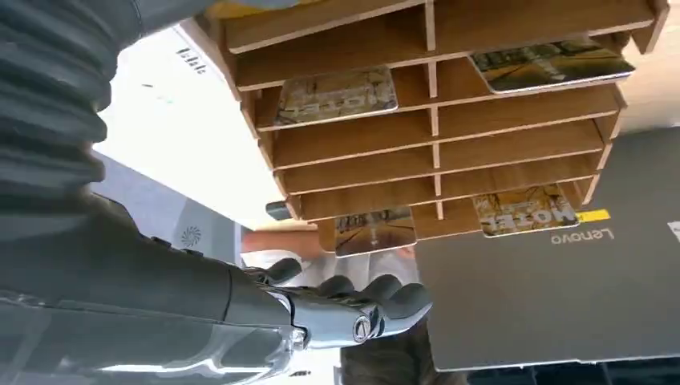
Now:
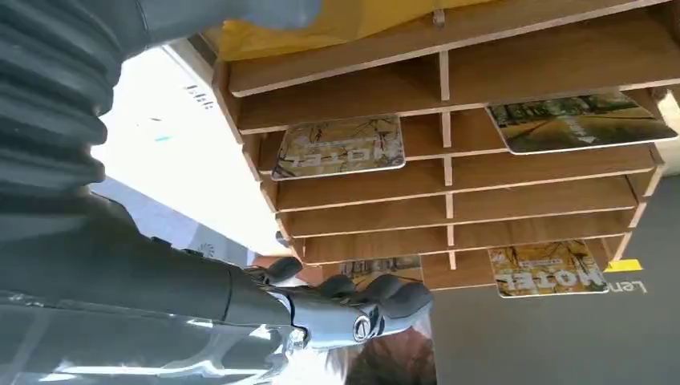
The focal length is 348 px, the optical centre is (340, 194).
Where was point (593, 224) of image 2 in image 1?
[566, 168]
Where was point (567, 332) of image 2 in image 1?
[544, 277]
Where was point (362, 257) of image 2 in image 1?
[356, 211]
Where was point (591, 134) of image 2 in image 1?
[562, 72]
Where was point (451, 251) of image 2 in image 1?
[439, 201]
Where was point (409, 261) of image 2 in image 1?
[400, 212]
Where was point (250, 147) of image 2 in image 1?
[247, 104]
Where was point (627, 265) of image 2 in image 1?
[596, 215]
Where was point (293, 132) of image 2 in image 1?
[290, 86]
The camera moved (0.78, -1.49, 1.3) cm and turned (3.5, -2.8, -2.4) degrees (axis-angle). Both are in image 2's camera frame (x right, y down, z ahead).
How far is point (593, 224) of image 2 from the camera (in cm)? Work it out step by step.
In image 1: (566, 168)
Lens distortion: small
With the camera's turn undone = (566, 168) rotated by (-3.5, 2.8, 2.4) degrees = (591, 199)
Parallax in y = 199 - 224 = -25 px
Pixels from centre = 199 - 194 = 5 px
Depth = (focal length * move down - pixels from centre * move ahead) / parallax = (348 * (-1.49) - 5 * 1.3) / (-25) = (-518.52 - 6.5) / (-25) = -525.02 / (-25) = 21.0 cm
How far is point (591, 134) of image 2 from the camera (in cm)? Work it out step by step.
In image 1: (562, 72)
Lens distortion: small
With the camera's turn undone = (562, 72) rotated by (-3.5, 2.8, 2.4) degrees = (587, 102)
Parallax in y = 102 - 134 = -32 px
Pixels from centre = 102 - 194 = -92 px
Depth = (focal length * move down - pixels from centre * move ahead) / parallax = (348 * (-1.49) - (-92) * 1.3) / (-32) = (-518.52 - (-119.6)) / (-32) = -398.92 / (-32) = 12.5 cm
